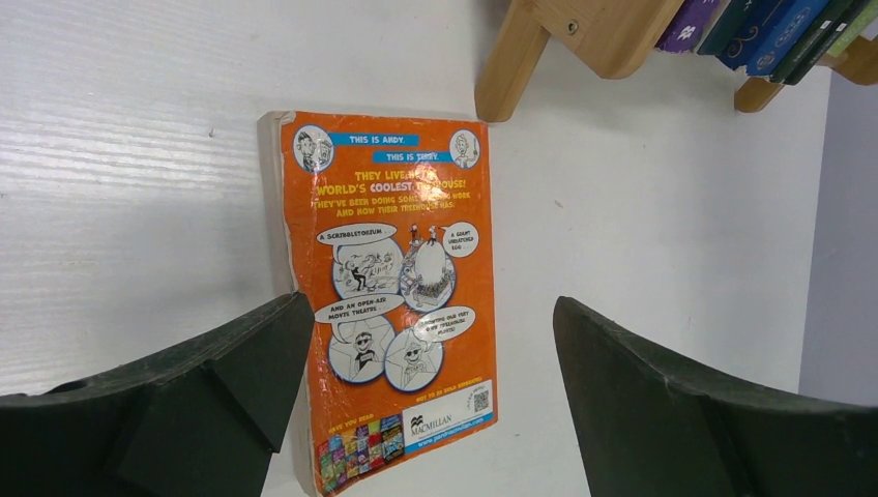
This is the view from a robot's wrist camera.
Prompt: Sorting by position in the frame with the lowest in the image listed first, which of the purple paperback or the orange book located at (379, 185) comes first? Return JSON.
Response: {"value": "the orange book"}

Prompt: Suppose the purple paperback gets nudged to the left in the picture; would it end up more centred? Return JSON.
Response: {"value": "yes"}

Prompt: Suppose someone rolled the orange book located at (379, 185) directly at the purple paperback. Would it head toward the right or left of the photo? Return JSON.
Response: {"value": "right"}

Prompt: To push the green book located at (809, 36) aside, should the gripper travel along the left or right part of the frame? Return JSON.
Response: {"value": "right"}

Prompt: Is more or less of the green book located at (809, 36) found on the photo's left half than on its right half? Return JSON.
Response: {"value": "less"}

